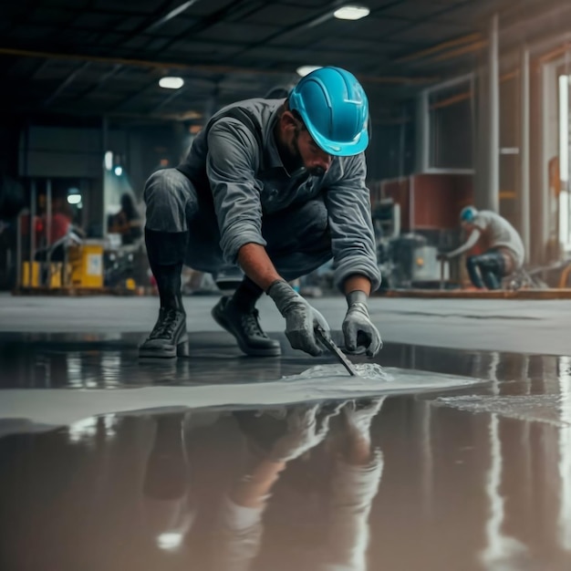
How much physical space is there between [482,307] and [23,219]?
754 centimetres

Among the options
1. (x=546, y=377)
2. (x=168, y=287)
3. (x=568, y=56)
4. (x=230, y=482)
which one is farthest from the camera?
(x=568, y=56)

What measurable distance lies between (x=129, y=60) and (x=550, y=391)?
27.7 ft

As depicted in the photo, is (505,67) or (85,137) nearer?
(505,67)

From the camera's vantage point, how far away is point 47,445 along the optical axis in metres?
1.18

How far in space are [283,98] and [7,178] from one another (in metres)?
9.91

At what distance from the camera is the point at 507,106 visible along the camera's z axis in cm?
834

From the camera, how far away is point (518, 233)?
814 cm

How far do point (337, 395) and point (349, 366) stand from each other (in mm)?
261

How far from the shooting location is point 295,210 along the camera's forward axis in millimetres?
2365

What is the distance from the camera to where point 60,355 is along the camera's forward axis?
2.45 m

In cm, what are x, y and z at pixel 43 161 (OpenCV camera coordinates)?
(-299, -153, 1146)

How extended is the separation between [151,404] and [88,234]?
406 inches

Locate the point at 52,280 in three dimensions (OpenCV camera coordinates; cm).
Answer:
(-277, -6, 1105)

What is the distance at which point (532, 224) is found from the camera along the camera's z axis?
806 cm

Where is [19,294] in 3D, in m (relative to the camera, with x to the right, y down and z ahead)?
(-2.79, 0.09, 9.74)

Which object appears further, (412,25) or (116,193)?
(116,193)

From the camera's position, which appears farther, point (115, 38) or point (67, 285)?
point (67, 285)

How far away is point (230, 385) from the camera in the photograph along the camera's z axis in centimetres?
179

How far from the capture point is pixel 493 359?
2354mm

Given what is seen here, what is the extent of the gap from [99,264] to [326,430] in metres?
9.75

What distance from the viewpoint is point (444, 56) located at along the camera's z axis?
9.08 meters

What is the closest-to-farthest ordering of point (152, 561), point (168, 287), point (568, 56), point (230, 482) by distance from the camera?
point (152, 561) < point (230, 482) < point (168, 287) < point (568, 56)
